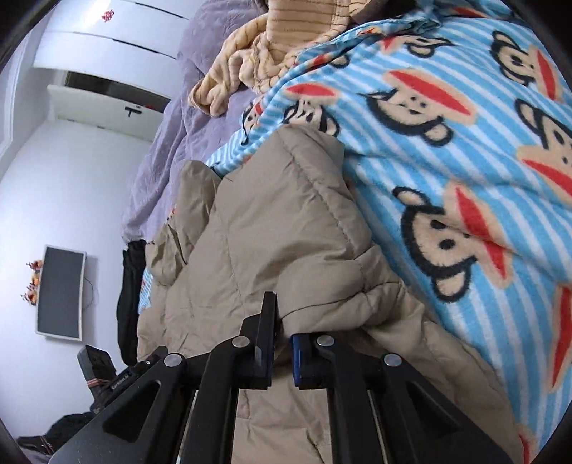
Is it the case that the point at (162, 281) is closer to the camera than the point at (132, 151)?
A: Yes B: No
A
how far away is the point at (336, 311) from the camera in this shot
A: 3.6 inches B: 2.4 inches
A
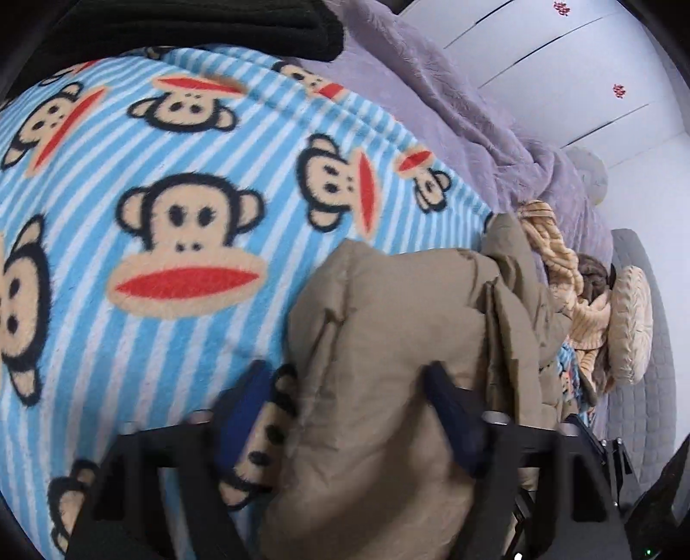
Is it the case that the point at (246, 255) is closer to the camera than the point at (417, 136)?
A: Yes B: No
A
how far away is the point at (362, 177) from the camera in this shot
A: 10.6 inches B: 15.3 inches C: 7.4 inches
C
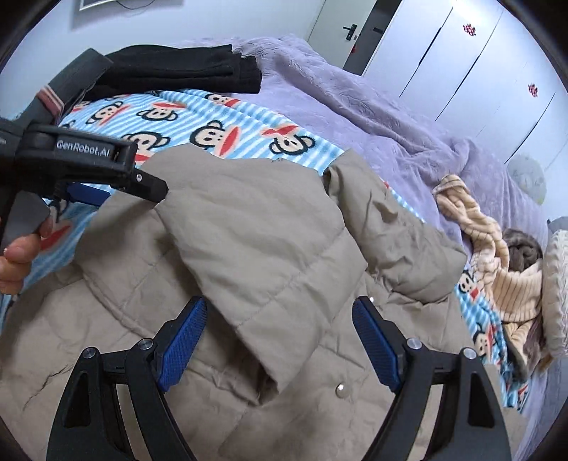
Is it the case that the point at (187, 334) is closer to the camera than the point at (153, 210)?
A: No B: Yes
B
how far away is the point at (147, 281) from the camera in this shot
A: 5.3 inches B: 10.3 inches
A
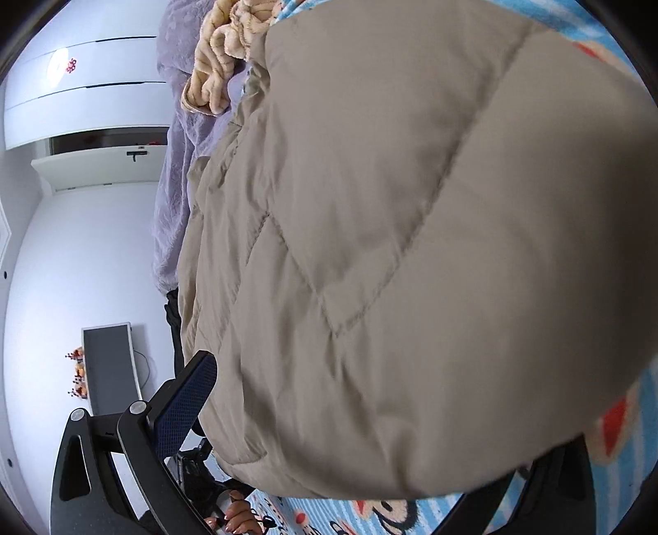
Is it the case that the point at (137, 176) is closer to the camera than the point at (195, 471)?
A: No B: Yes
A
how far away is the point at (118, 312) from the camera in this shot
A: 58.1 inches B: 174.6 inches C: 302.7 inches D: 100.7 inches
A
